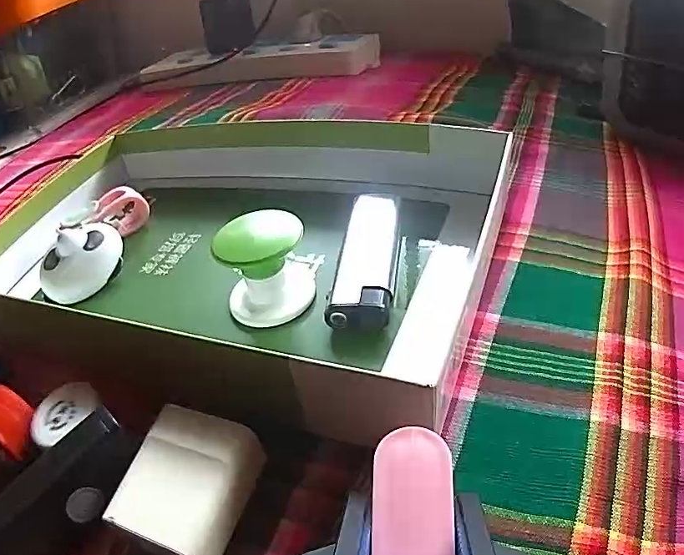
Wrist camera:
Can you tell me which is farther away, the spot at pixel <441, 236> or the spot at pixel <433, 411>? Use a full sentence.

Of the two, the spot at pixel <441, 236> and the spot at pixel <433, 411>, the farther is the spot at pixel <441, 236>.

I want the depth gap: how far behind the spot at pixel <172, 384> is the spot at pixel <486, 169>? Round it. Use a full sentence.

The front-to-back separation from the spot at pixel <172, 384> back to the spot at pixel <486, 169> is 3 in.

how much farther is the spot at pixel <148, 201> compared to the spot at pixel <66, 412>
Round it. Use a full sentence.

The depth gap between the spot at pixel <66, 412> and the farther spot at pixel <148, 201> is 6 in.

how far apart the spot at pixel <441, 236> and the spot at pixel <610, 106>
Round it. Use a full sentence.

The spot at pixel <441, 236> and the spot at pixel <610, 106> are 7 in apart.

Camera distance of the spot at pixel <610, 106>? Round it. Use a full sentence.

The spot at pixel <610, 106> sits 12 in from the camera.

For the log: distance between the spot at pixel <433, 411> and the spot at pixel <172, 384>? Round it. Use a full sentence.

The direct distance between the spot at pixel <433, 411> and the spot at pixel <172, 384> works out to 4 in.

